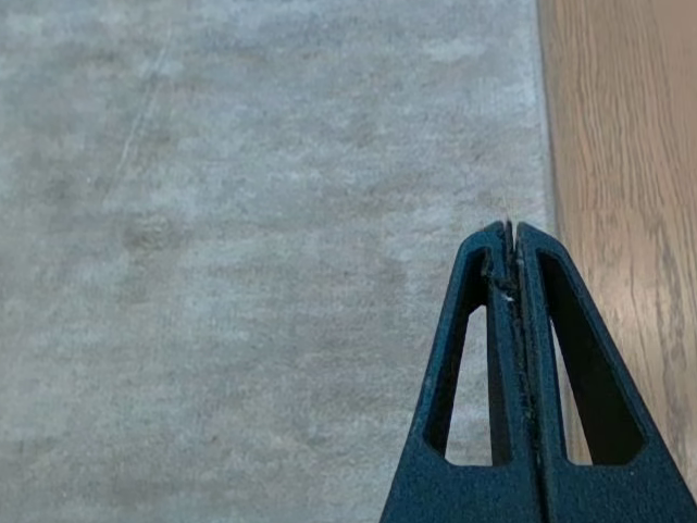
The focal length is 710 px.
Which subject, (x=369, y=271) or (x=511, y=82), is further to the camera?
(x=511, y=82)

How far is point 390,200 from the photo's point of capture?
0.764 metres

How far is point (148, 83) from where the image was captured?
0.872m

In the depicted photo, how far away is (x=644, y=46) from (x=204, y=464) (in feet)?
2.171

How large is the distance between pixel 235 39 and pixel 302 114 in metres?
0.137

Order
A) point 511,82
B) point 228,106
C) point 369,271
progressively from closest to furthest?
point 369,271 → point 511,82 → point 228,106

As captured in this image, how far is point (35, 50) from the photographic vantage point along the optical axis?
0.916 m

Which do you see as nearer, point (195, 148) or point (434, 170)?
point (434, 170)

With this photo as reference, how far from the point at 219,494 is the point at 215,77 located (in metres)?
0.469

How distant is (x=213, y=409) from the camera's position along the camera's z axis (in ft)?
2.355

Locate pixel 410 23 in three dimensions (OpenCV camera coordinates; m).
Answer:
(0.075, -0.281, 0.843)

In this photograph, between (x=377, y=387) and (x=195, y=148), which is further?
(x=195, y=148)

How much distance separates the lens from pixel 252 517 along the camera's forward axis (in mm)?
672

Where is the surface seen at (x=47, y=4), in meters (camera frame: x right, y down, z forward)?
(-0.365, -0.315, 0.938)

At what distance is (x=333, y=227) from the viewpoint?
2.508ft

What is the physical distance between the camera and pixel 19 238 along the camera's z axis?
2.713 feet

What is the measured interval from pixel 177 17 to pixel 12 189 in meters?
0.277

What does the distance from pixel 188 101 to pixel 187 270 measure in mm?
209

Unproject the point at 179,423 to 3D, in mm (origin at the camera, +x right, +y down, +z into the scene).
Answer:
(-163, 160, 719)

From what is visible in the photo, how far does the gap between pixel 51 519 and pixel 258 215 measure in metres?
0.357

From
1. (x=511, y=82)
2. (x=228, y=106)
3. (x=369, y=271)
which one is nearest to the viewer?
(x=369, y=271)

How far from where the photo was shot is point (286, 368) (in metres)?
0.718

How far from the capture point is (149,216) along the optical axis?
0.809 meters
